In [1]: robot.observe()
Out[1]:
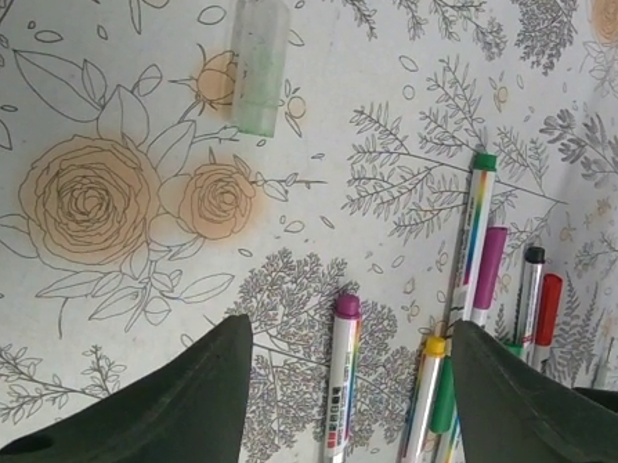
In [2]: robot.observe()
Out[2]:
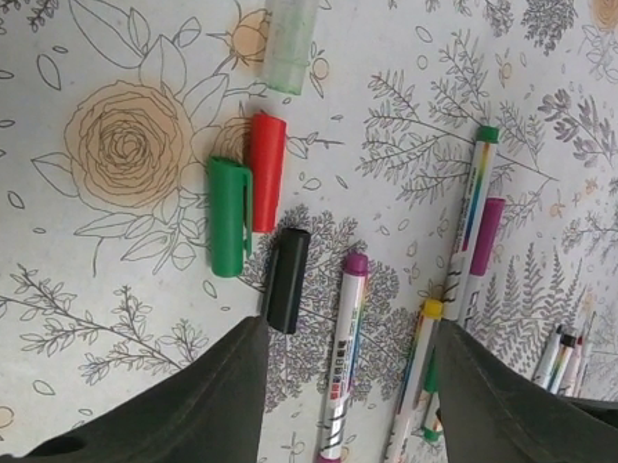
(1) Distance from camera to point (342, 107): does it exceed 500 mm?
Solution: No.
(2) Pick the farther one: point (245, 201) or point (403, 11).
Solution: Point (403, 11).
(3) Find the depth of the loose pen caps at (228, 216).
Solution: About 206 mm.
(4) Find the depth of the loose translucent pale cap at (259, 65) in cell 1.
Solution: About 194 mm.
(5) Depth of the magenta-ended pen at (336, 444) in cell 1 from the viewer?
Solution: About 254 mm.
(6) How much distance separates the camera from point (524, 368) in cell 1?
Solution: About 105 mm.
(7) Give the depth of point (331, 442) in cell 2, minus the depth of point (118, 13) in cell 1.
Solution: 98 mm.
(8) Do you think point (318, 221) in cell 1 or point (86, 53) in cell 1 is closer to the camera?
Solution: Point (86, 53) in cell 1.
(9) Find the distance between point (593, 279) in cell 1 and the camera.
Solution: About 372 mm.
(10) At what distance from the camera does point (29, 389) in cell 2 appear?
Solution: About 191 mm.
